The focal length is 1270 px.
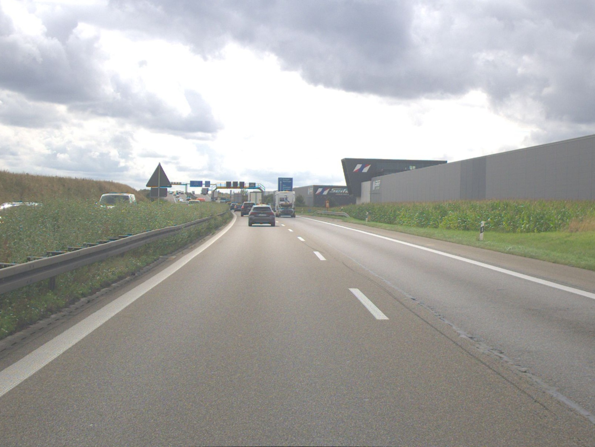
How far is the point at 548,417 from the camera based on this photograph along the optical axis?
362 inches

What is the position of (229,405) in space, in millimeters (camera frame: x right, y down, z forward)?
(-521, 1372, 9702)

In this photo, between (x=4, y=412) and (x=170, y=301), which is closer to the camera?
(x=4, y=412)

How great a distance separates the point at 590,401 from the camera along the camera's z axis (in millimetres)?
10045

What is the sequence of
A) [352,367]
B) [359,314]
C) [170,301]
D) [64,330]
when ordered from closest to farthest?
[352,367] < [64,330] < [359,314] < [170,301]

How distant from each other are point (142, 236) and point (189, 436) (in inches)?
868

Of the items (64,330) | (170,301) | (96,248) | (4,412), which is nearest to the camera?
(4,412)

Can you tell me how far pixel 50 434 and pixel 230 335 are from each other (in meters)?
6.26

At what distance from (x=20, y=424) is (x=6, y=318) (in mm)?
6593

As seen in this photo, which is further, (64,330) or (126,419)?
(64,330)

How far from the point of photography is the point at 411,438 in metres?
8.39

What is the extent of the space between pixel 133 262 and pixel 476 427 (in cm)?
1946

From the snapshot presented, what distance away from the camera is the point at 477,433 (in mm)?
8586

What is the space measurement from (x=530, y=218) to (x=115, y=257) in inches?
1666

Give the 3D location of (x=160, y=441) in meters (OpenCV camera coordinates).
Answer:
(-0.89, 1.41, 8.29)

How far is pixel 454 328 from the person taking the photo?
1575 centimetres

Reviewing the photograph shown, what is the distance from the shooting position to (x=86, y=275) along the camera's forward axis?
1955 cm

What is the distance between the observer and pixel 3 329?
14.1 metres

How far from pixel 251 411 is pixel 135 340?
502 centimetres

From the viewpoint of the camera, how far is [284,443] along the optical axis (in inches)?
319

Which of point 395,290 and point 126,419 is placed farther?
point 395,290

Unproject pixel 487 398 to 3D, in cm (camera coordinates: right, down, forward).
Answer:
(150, 137, 1007)

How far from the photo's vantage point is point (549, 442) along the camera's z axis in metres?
8.23
